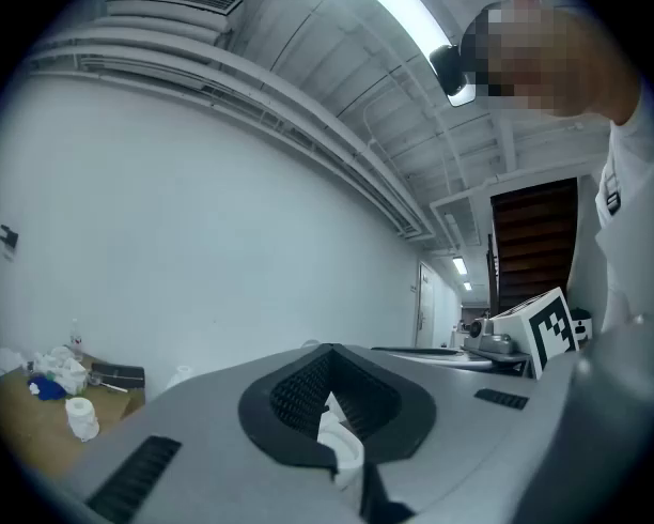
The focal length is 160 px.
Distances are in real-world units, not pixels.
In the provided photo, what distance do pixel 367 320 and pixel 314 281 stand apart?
0.78m

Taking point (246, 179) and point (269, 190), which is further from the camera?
point (269, 190)

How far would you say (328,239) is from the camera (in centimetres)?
143.9

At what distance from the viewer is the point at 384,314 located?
183.2 centimetres

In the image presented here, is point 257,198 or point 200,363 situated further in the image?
point 257,198

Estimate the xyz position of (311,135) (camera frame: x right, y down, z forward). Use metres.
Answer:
(-0.126, -1.011, 1.092)

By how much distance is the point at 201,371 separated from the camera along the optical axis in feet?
2.32

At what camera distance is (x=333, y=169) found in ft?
4.56

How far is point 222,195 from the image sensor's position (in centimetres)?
92.6

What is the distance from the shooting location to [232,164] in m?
0.97

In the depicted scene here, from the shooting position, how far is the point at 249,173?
1.05 metres

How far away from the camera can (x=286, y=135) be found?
3.707 feet

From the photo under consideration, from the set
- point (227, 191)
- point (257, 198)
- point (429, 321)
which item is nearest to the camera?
point (227, 191)

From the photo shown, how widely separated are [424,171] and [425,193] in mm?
337

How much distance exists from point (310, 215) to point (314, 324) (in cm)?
90.9

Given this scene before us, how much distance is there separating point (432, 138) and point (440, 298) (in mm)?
3427

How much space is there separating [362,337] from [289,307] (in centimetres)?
90.2

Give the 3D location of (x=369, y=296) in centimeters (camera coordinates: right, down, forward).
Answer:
(45.8, 37.8, 169.6)

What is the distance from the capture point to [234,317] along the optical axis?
897mm

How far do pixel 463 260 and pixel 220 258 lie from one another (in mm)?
3778

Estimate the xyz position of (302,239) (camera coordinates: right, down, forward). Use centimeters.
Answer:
(-19.3, -18.4, 127.5)

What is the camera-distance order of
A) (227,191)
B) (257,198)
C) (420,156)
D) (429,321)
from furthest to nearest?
(429,321) → (420,156) → (257,198) → (227,191)

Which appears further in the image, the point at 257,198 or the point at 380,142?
the point at 380,142
